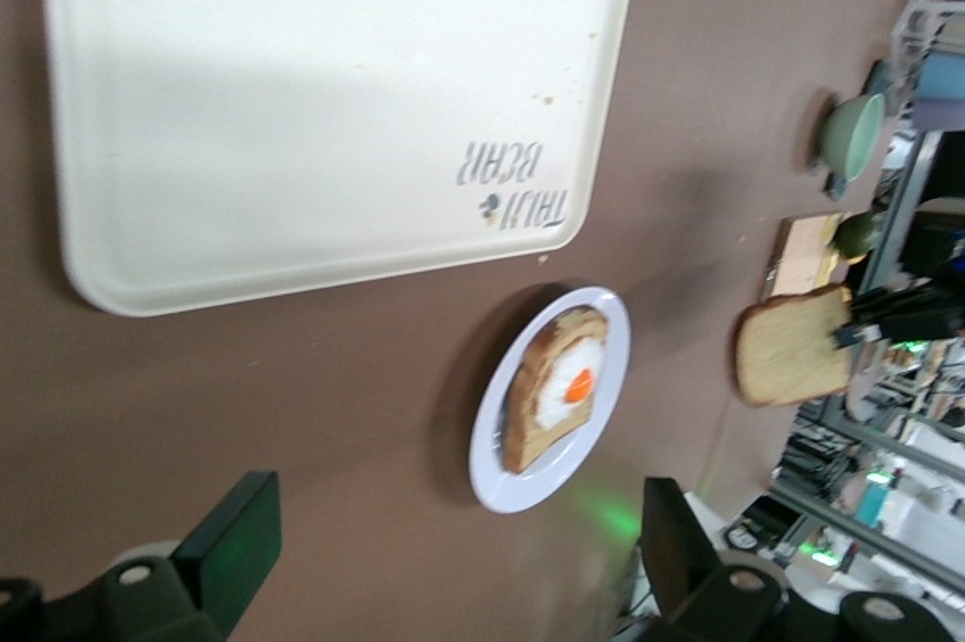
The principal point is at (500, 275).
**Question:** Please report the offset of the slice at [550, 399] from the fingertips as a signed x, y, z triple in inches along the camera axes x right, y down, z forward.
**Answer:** [2.1, 1.6, 13.9]

